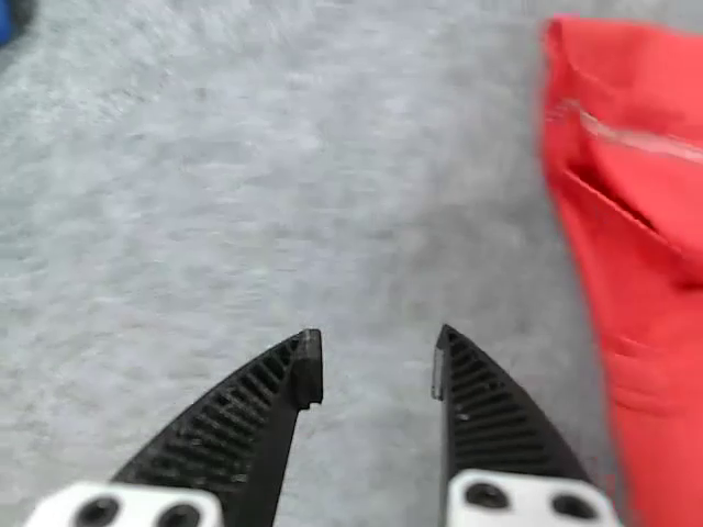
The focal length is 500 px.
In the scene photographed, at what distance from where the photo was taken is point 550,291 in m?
0.191

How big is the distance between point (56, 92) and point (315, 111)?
0.097 metres

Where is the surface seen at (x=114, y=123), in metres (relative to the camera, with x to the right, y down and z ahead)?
(-0.084, -0.050, 0.187)

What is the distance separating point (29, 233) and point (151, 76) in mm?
73

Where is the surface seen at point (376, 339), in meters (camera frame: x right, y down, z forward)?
(0.014, 0.030, 0.187)

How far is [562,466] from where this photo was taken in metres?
0.083

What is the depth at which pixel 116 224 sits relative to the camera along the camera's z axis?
7.27 inches

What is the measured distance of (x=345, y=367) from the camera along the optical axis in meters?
0.185

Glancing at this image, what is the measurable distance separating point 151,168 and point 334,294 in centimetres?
8.3

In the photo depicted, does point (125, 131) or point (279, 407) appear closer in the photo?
point (279, 407)

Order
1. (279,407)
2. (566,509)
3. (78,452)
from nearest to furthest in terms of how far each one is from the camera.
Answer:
(566,509)
(279,407)
(78,452)

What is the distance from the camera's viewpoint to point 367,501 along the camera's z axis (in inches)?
7.19

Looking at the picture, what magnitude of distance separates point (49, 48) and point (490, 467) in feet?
0.672

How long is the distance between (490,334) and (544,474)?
0.111m

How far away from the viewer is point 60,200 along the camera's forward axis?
185mm

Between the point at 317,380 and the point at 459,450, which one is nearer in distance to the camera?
the point at 459,450

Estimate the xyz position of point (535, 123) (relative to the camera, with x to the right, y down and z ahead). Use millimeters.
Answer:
(76, -53, 195)

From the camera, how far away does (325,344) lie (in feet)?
0.609

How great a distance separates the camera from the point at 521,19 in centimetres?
19.8

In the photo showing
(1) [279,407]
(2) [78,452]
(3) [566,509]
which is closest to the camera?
(3) [566,509]

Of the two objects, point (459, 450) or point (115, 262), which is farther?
point (115, 262)

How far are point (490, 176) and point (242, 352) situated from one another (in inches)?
4.53

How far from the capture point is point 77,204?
18.5 centimetres
